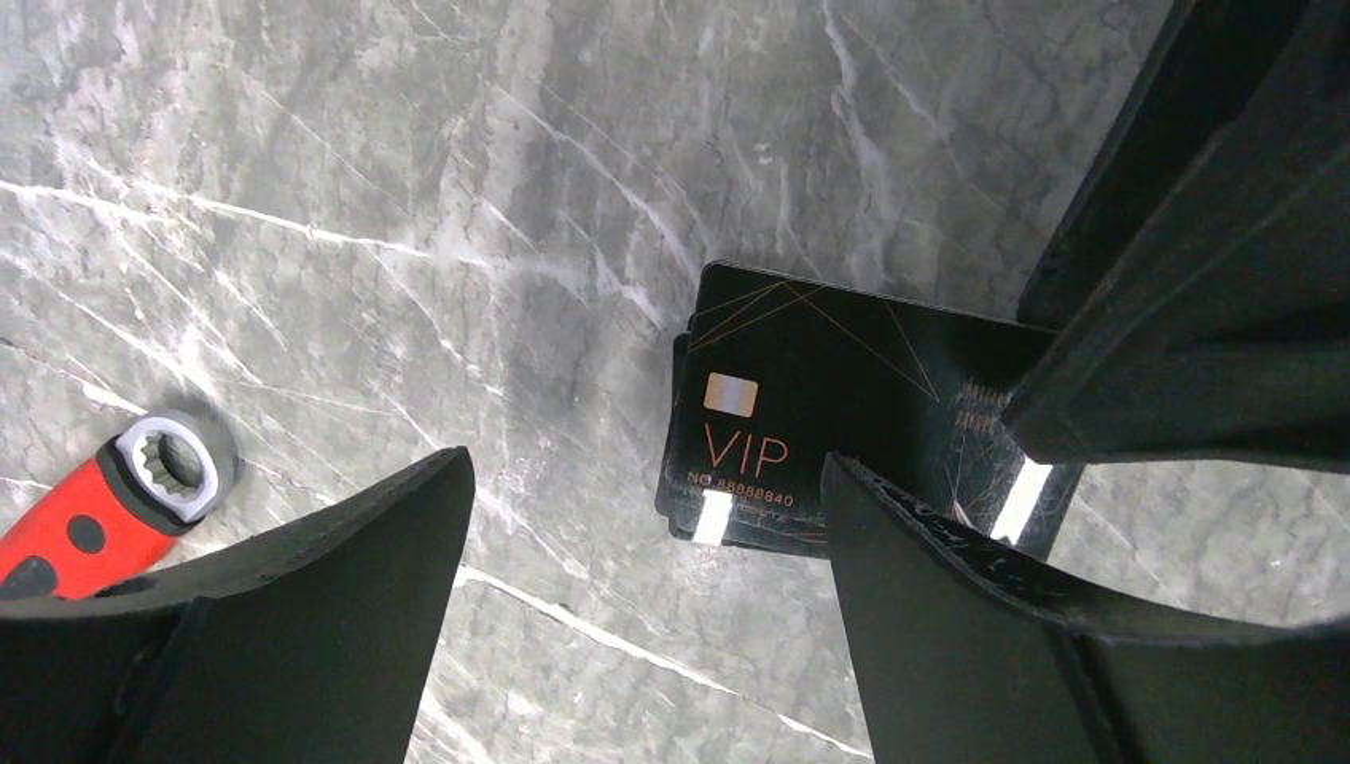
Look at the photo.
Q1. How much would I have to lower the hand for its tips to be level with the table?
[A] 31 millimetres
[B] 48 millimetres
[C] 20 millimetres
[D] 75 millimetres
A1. [C] 20 millimetres

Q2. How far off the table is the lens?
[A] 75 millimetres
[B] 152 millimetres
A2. [B] 152 millimetres

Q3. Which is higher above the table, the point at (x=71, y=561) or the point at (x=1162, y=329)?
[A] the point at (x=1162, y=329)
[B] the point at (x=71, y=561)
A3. [A] the point at (x=1162, y=329)

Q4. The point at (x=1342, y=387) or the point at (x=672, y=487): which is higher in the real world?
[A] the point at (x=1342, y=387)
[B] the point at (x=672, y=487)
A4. [A] the point at (x=1342, y=387)

